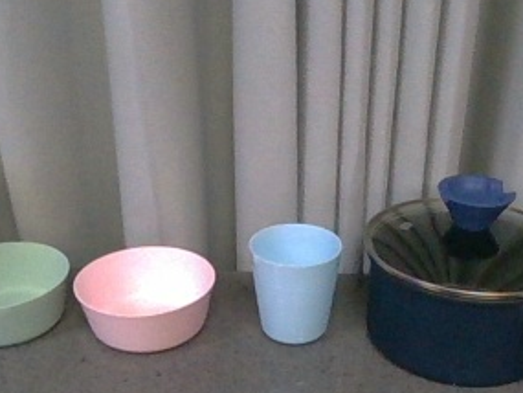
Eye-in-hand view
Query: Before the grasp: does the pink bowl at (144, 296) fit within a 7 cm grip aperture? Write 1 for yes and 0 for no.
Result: 0
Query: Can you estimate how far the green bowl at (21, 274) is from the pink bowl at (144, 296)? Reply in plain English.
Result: About 11.7 cm, straight-line.
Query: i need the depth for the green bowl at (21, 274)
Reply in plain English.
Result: It's roughly 67.0 cm from the lens.
